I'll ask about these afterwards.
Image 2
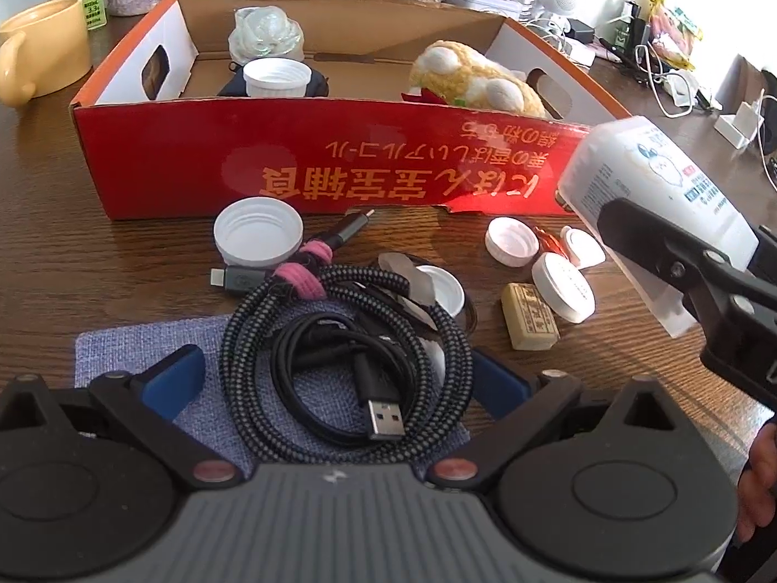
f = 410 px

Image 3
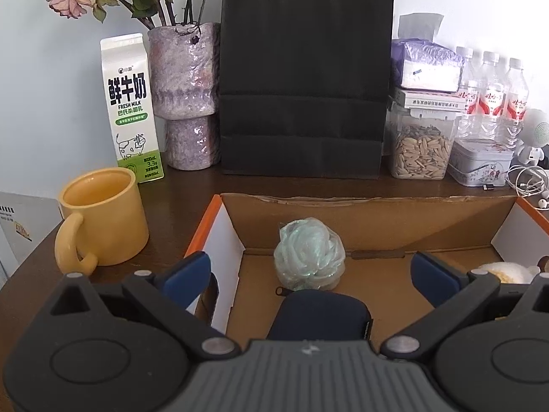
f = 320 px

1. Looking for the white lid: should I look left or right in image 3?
Right.
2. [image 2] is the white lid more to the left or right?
Left.
